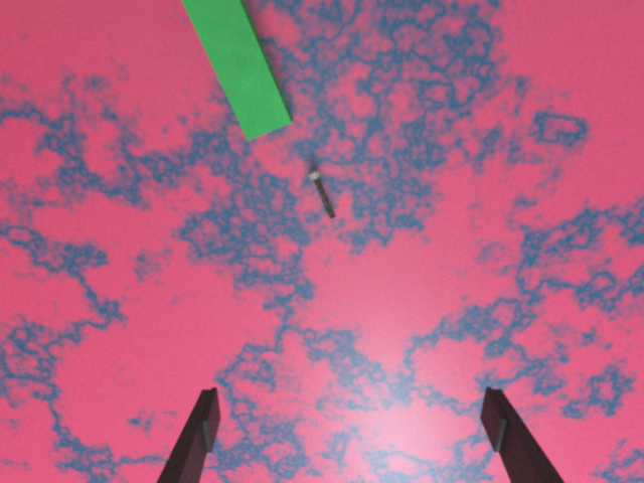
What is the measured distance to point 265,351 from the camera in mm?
424

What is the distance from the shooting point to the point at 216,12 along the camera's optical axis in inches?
11.27

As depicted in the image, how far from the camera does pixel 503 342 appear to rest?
417 mm

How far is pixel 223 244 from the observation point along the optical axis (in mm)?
378

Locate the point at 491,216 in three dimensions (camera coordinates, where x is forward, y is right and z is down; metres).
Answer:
(0.366, 0.142, -0.021)

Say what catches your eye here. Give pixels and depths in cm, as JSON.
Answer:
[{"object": "bolt", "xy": [322, 192], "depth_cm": 35.1}, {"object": "block", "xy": [240, 64], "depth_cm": 29.9}]

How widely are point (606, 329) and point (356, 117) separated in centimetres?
30.9

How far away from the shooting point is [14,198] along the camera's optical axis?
36.4 centimetres

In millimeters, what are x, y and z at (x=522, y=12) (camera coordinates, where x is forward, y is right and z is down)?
(305, 140, -160)

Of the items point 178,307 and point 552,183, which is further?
point 178,307

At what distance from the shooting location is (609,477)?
0.49 m

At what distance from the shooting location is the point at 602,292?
0.39 metres

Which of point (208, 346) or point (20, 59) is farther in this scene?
point (208, 346)

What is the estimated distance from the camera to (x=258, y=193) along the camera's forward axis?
1.180ft

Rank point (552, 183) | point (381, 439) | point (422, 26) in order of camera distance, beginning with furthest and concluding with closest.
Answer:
point (381, 439) → point (552, 183) → point (422, 26)

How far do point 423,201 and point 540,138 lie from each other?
101 mm

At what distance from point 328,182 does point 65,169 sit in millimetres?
213

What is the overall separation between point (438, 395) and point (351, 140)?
27.5cm
